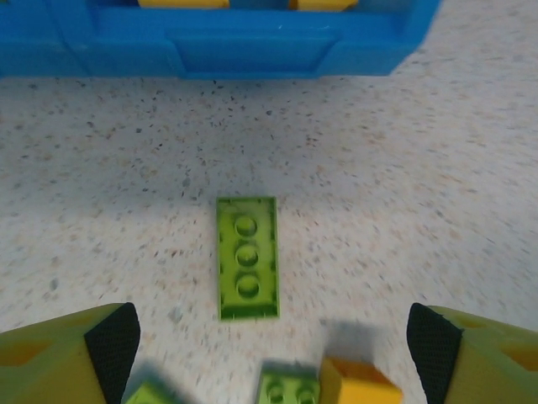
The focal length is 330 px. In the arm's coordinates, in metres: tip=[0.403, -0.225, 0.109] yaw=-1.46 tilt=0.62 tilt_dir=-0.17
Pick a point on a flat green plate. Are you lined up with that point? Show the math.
Flat green plate: at (246, 256)
Spot straight below the gripper: (245, 285)
Offset right in the picture ≈ 0.001 m
Offset up in the picture ≈ 0.015 m
Picture right, in the arm's axes = (cos(yaw), sin(yaw)) = (cos(-1.46), sin(-1.46)) = (0.111, -0.994)
Picture up, in the arm's axes = (-sin(yaw), cos(yaw)) = (0.994, 0.111)
Move = offset right × picture right + offset up × picture up = 0.001 × (0.111, -0.994) + 0.015 × (0.994, 0.111) = (0.015, 0.001) m
Target = tip + move = (0.403, -0.225) + (0.015, 0.001) = (0.418, -0.224) m
Distance to move = √(0.015² + 0.001²) = 0.015 m
Lined up (within 0.02 m)? 0.015 < 0.02, so yes
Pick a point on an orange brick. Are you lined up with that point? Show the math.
Orange brick: at (357, 383)
Spot straight below the gripper: (245, 285)
Offset right in the picture ≈ 0.051 m
Offset up in the picture ≈ -0.045 m
Picture right, in the arm's axes = (cos(yaw), sin(yaw)) = (cos(-1.46), sin(-1.46)) = (0.111, -0.994)
Picture up, in the arm's axes = (-sin(yaw), cos(yaw)) = (0.994, 0.111)
Move = offset right × picture right + offset up × picture up = 0.051 × (0.111, -0.994) + (-0.045) × (0.994, 0.111) = (-0.039, -0.056) m
Target = tip + move = (0.403, -0.225) + (-0.039, -0.056) = (0.364, -0.281) m
Distance to move = √((-0.039)² + (-0.056)²) = 0.068 m
Lined up (within 0.02 m)? 0.068 ≥ 0.02, so no
